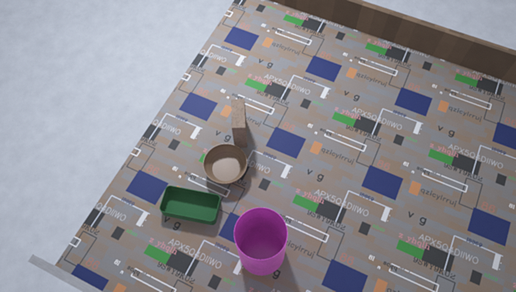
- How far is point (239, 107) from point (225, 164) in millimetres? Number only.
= 177
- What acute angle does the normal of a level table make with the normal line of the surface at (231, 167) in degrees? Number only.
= 0
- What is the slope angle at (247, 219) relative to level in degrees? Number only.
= 90
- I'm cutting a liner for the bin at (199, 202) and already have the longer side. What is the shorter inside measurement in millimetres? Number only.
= 76
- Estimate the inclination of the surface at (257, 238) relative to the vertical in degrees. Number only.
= 90
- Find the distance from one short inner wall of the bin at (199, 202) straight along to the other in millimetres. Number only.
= 156
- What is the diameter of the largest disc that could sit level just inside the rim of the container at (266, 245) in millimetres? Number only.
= 124
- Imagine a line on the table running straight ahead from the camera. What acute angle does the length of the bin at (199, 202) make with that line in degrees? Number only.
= 76
